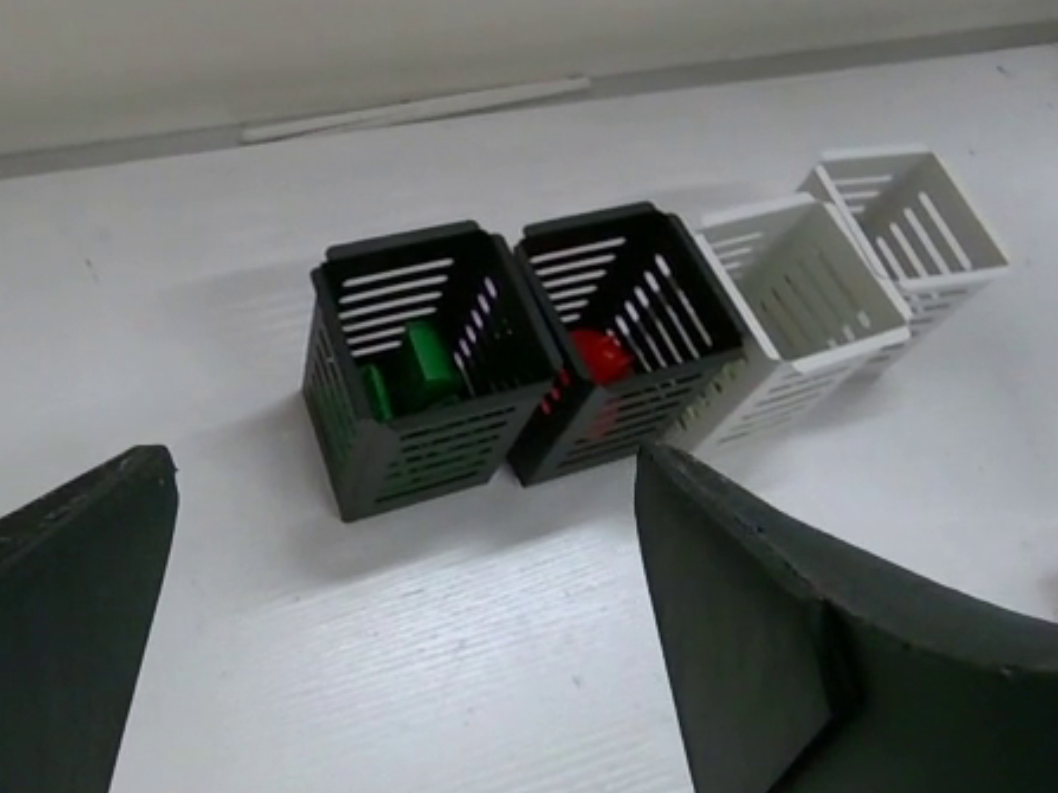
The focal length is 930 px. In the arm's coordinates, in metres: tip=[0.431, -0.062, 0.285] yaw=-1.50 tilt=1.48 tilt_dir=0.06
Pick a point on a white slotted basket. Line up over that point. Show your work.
White slotted basket: at (914, 221)
Spot straight below the gripper: (298, 771)
Gap right in the image ≈ 0.304 m
Gap up in the image ≈ 0.270 m
Image right, in the arm's axes = (cos(yaw), sin(yaw)) = (cos(-1.50), sin(-1.50)) = (0.071, -0.997)
Image up, in the arm's axes = (-sin(yaw), cos(yaw)) = (0.997, 0.071)
Move = gap right * image right + gap up * image up = 0.304 * (0.071, -0.997) + 0.270 * (0.997, 0.071) = (0.291, -0.284) m
New position = tip + move = (0.431, -0.062) + (0.291, -0.284) = (0.722, -0.346) m
Distance to move = sqrt(0.291^2 + (-0.284)^2) = 0.407 m
Lined up to begin with (within 0.02 m)? 0.407 >= 0.02, so no
